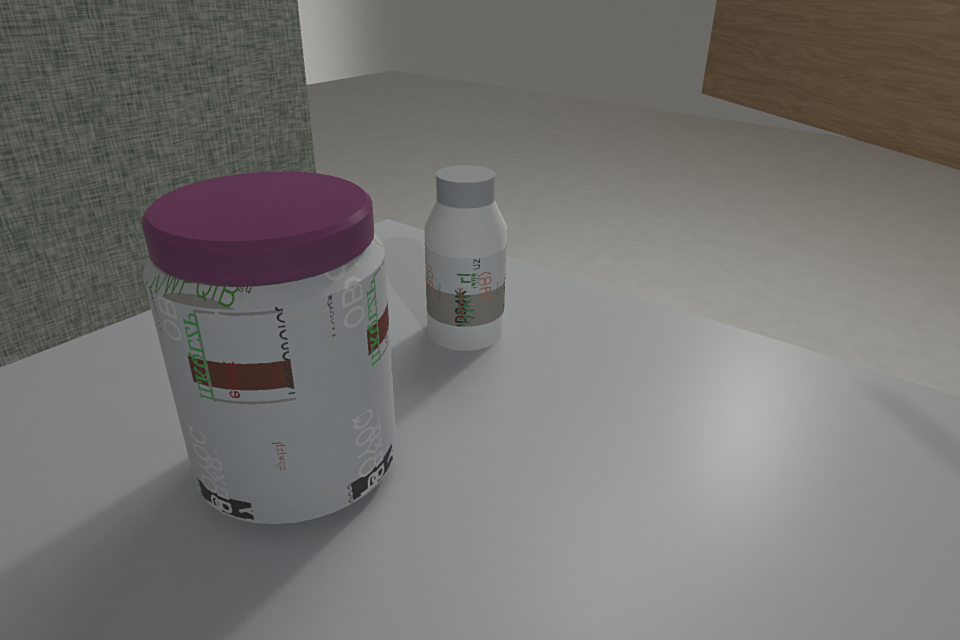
Q1. Which one is closer up, the bottle located at [465, 260] or the jar located at [275, 340]?
A1. jar

Q2. Could you estimate how far the point at [344, 501] is from the camera? Give it in millimetres. Just the number.
A2. 252

Q3. Camera distance of the point at [362, 198]? Give it in millimetres. Just the number.
A3. 232

Q4. I'd like the distance from the camera to the point at [795, 281]. Give it in millimetres. Just the number.
A4. 2241

Q5. Less than 400 millimetres from the camera: is that where the point at [264, 461] is?
A5. yep

Q6. does the point at [251, 165] exceed 200 millimetres in distance from the camera
A6. yep

